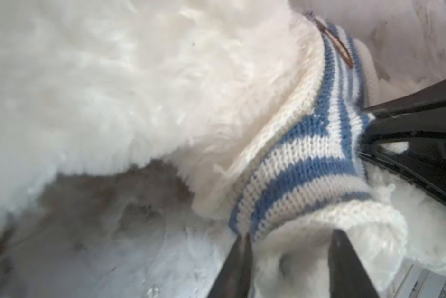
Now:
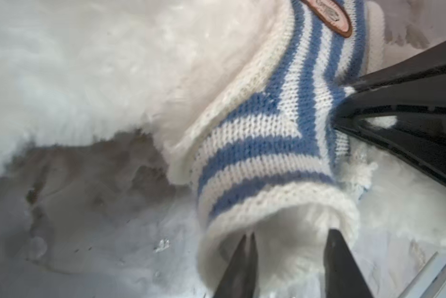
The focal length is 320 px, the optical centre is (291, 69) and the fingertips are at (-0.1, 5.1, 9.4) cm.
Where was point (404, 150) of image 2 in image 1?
[414, 173]
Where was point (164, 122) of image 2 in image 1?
[207, 146]
